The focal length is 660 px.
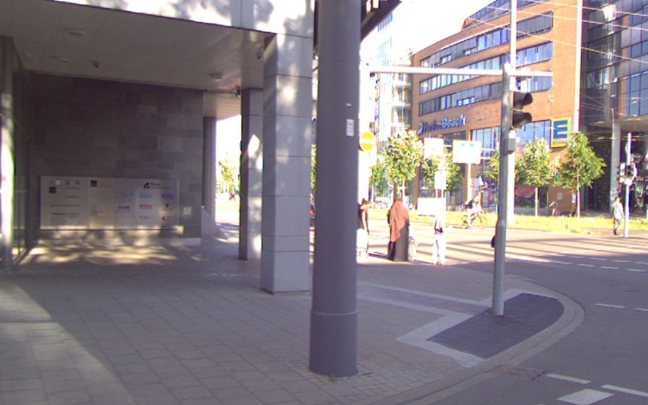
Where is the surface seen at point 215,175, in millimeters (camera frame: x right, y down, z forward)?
(-4091, -954, 24847)

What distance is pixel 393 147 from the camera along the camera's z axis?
4454cm

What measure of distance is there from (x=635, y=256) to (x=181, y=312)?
15.4 m

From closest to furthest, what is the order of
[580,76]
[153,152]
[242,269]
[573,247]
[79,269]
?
1. [79,269]
2. [242,269]
3. [153,152]
4. [573,247]
5. [580,76]

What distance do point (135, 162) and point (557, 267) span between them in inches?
456

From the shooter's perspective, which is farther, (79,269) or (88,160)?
(88,160)

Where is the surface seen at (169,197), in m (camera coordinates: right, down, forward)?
(-4.35, -0.12, 18.67)

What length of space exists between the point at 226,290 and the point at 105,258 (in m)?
4.51

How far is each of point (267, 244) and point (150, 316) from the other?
2.90m

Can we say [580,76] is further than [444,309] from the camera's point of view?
Yes

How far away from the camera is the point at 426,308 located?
30.8ft

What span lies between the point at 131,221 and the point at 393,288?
31.3 ft

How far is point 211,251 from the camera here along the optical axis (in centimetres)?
1652

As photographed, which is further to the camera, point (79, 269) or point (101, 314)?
point (79, 269)

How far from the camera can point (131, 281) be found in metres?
10.3

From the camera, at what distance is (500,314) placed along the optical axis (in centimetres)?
924

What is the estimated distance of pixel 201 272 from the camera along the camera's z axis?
12120 millimetres

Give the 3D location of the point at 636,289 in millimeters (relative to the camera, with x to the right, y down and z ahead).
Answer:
(6024, 1624, 12614)

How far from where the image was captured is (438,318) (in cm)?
868

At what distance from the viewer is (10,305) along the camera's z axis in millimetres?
7961

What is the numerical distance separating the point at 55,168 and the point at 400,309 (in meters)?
11.8

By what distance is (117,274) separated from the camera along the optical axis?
36.0ft

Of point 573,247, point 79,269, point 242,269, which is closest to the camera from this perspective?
point 79,269
